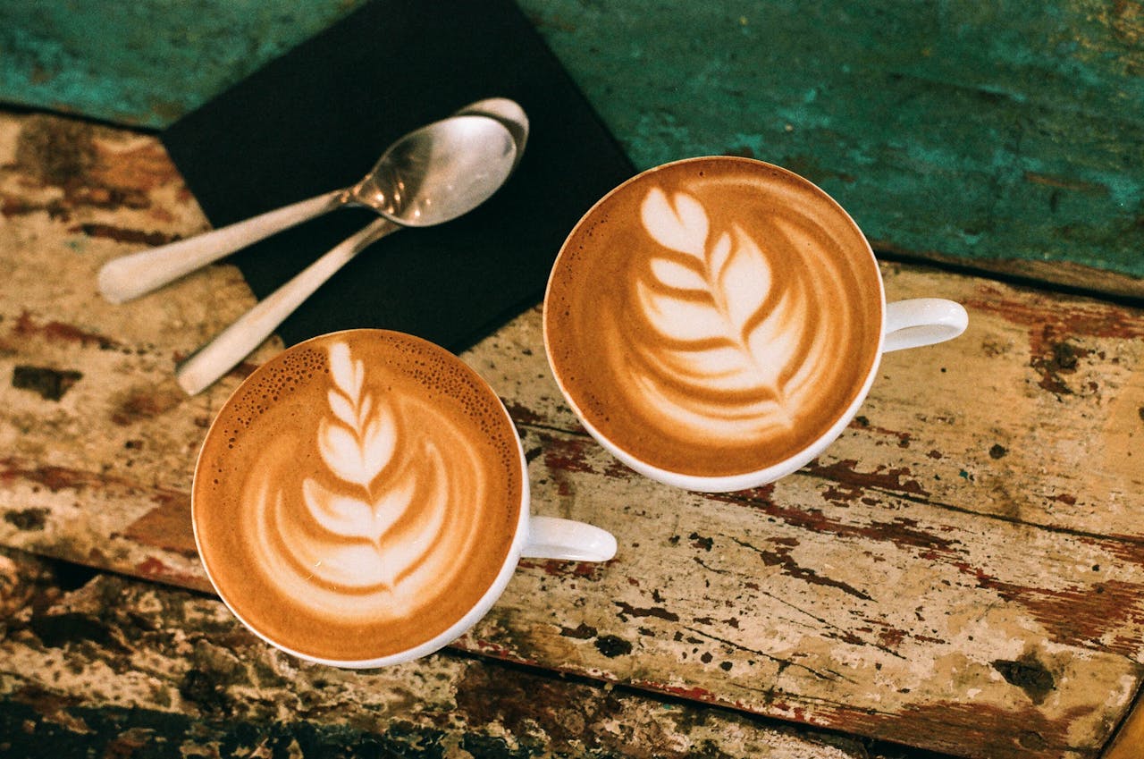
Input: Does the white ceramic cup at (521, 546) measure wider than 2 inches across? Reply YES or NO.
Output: YES.
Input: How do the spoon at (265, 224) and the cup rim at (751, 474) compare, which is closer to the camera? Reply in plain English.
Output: Between the cup rim at (751, 474) and the spoon at (265, 224), the nearer to the camera turns out to be the cup rim.
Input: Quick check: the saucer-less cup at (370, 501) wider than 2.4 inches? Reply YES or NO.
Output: YES.
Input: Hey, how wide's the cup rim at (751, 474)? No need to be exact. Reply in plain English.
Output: The true width of the cup rim at (751, 474) is 4 inches.
